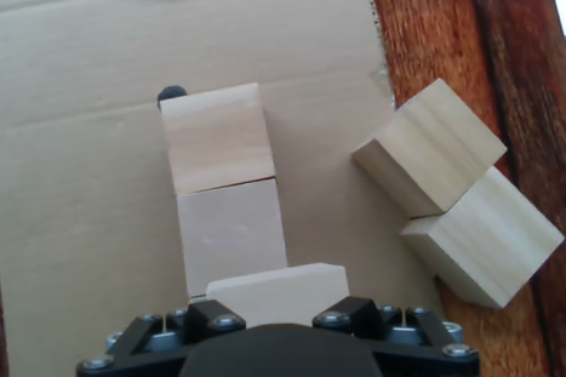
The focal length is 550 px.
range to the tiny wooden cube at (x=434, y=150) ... 32.8 centimeters
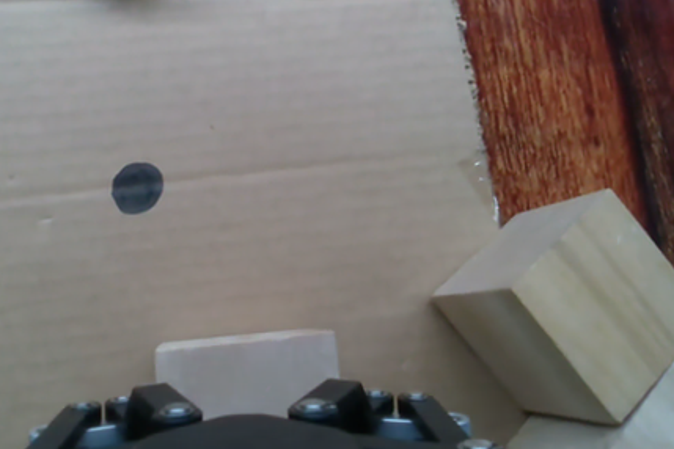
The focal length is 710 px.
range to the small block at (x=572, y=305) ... 24.8 centimeters
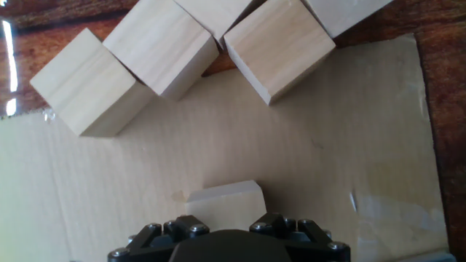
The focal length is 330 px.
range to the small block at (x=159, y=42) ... 24.7 centimeters
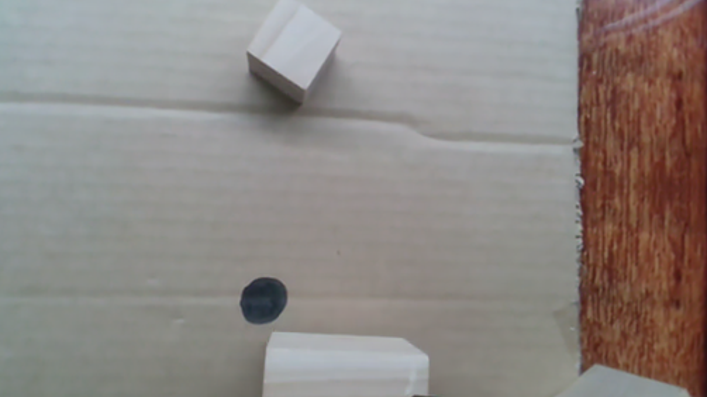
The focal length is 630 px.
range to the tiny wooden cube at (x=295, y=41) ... 27.1 centimeters
